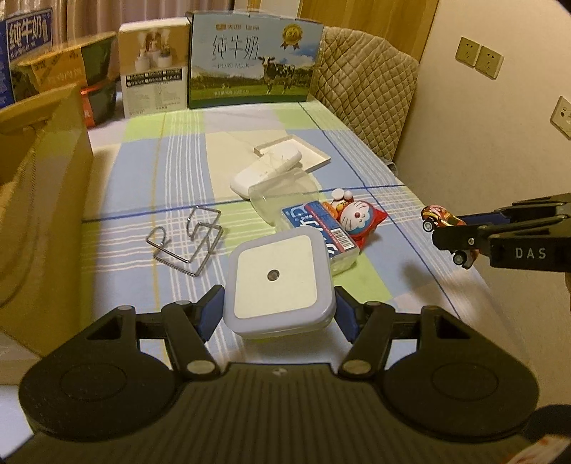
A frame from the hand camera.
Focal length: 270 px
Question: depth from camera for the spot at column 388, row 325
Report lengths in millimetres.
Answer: 82 millimetres, roughly.

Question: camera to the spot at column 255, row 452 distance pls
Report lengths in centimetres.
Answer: Roughly 3.5 centimetres from the viewpoint.

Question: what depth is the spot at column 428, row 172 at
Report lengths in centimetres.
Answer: The spot at column 428, row 172 sits about 84.5 centimetres away.

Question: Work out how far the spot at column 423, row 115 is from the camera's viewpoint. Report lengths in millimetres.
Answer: Roughly 802 millimetres.

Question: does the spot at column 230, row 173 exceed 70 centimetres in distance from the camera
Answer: no

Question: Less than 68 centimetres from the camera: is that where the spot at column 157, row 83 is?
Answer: yes

